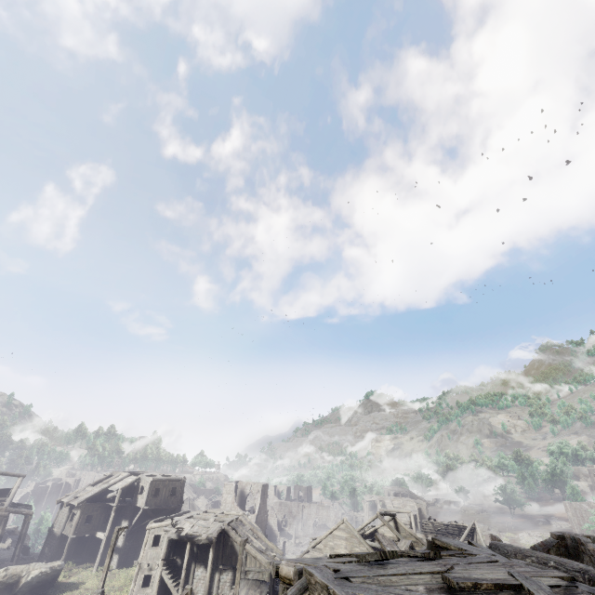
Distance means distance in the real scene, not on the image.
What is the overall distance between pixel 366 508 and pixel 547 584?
70370 millimetres

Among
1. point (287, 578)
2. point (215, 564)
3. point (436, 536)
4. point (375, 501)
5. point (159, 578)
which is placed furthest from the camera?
point (375, 501)

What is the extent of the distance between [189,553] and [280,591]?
2790cm

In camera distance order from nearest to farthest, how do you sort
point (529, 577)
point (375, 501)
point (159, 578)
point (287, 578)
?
1. point (529, 577)
2. point (287, 578)
3. point (159, 578)
4. point (375, 501)

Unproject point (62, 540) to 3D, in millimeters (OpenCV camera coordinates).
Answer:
(-26631, 27580, 33750)

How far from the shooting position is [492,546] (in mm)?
8977

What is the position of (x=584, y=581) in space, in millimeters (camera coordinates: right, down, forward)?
(6632, 6567, 6879)

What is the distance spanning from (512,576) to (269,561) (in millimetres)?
31095

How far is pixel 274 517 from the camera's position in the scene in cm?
7019

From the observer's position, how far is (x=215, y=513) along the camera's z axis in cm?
3628

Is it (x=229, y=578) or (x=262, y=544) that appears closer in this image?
(x=229, y=578)

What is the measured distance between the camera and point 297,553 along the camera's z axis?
6112 cm

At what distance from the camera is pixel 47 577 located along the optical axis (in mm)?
26797

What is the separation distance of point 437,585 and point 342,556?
279 cm

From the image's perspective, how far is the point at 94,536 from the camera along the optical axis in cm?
3609

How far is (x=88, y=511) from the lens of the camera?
3453 cm

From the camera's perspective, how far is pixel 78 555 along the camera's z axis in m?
36.5

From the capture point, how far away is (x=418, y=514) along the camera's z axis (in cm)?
5772

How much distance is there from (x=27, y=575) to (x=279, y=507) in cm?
6487

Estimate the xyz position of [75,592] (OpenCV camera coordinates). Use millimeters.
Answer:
(-20263, 26975, 27188)

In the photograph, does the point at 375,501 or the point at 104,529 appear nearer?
the point at 104,529

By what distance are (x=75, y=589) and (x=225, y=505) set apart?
22.8 m
